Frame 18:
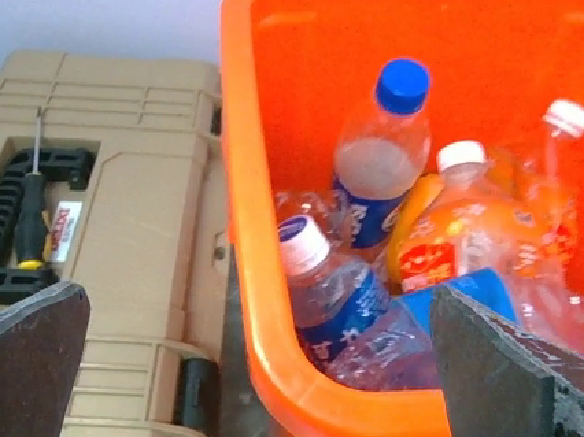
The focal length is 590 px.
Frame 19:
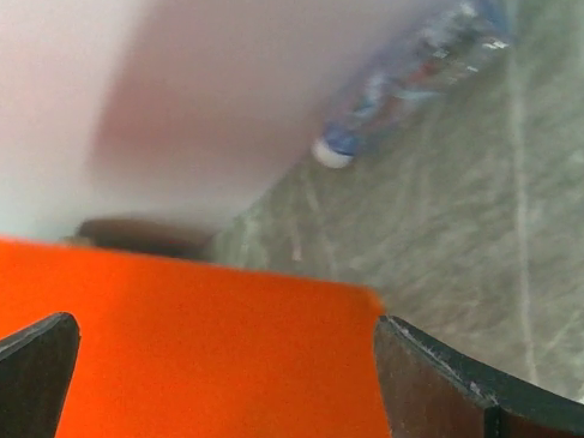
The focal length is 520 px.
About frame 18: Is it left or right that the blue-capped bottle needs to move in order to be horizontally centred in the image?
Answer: left
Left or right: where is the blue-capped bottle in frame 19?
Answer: right
